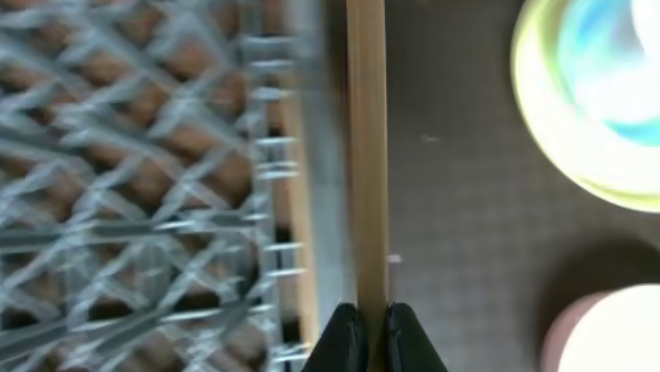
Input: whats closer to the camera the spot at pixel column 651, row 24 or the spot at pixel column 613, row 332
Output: The spot at pixel column 651, row 24.
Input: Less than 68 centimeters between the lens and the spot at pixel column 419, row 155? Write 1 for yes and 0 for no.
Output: 1
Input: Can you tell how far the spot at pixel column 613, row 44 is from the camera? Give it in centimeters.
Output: Around 23.2 centimeters.
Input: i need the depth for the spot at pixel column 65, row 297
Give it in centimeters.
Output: Around 27.4 centimeters.
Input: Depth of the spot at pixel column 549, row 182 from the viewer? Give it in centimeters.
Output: Around 28.2 centimeters.
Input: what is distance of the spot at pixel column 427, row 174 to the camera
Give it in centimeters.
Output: Around 28.3 centimeters.
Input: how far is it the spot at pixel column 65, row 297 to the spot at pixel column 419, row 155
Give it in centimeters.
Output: Around 23.7 centimeters.
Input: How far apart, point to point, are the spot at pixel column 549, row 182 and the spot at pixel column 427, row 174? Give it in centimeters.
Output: Around 8.5 centimeters.
